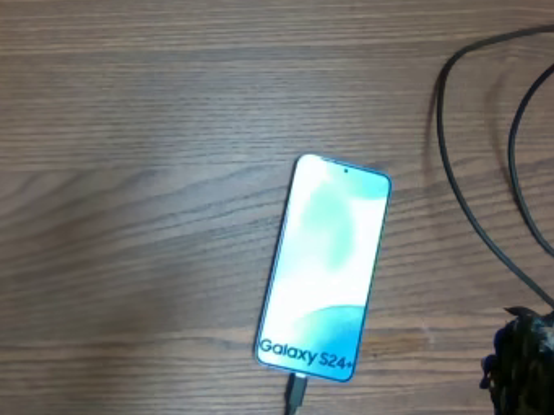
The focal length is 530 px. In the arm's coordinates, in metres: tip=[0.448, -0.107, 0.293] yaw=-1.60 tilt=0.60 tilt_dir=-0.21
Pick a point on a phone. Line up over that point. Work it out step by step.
Phone: pixel (315, 300)
Spot straight below the gripper: (157, 266)
Error right in the picture ≈ 0.117 m
Error up in the picture ≈ -0.025 m
Picture right, in the arm's axes = (cos(yaw), sin(yaw)) = (cos(-1.60), sin(-1.60)) = (-0.029, -1.000)
Picture up, in the arm's axes = (-sin(yaw), cos(yaw)) = (1.000, -0.029)
Move = error right × picture right + error up × picture up = 0.117 × (-0.029, -1.000) + (-0.025) × (1.000, -0.029) = (-0.028, -0.116) m
Target = tip + move = (0.448, -0.107) + (-0.028, -0.116) = (0.420, -0.223) m
Distance to move = √((-0.028)² + (-0.116)²) = 0.119 m
Already lined up (within 0.02 m)? 0.119 ≥ 0.02, so no
